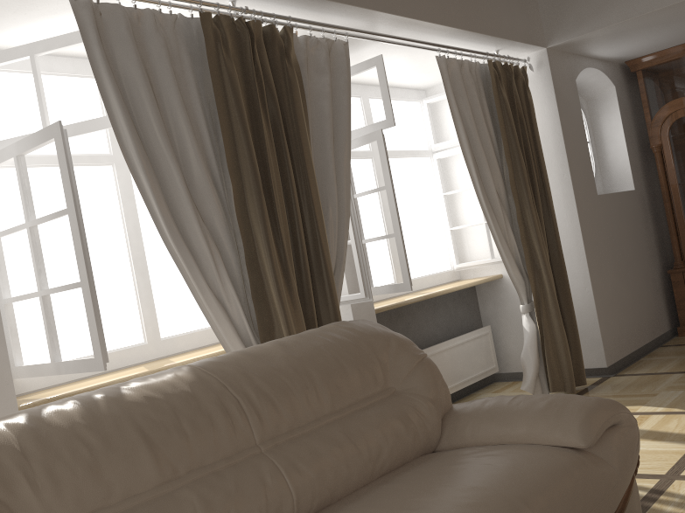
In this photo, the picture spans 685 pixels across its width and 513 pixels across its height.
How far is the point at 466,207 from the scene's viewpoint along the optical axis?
19.4ft

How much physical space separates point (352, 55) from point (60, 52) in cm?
173

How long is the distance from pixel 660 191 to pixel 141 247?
190 inches

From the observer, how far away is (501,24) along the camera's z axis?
4895 millimetres

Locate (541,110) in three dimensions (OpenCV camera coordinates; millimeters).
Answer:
(1394, -1021, 5443)

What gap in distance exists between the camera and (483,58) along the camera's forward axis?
4.99 m

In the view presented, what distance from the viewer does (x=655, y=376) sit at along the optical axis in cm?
508

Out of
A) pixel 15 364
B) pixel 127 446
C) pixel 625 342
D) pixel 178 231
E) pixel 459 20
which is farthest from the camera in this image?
pixel 625 342

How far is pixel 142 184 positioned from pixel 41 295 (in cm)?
61

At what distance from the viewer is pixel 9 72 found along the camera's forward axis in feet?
11.2

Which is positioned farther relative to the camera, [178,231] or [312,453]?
[178,231]

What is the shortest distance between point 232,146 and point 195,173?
7.7 inches

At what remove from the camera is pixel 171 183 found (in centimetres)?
294

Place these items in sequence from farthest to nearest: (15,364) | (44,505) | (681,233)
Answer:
1. (681,233)
2. (15,364)
3. (44,505)

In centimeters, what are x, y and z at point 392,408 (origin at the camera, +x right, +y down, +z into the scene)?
(15, 47, 242)

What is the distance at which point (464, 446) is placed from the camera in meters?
2.49

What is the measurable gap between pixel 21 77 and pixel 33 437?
2.31 m

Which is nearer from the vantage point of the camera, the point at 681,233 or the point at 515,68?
the point at 515,68

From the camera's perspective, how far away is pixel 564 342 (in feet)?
16.1

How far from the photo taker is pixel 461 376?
17.7 ft

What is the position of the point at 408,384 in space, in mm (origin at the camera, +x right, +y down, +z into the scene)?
(219, 424, 2560)

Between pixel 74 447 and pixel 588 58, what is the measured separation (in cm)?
526

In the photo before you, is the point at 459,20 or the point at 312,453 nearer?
the point at 312,453
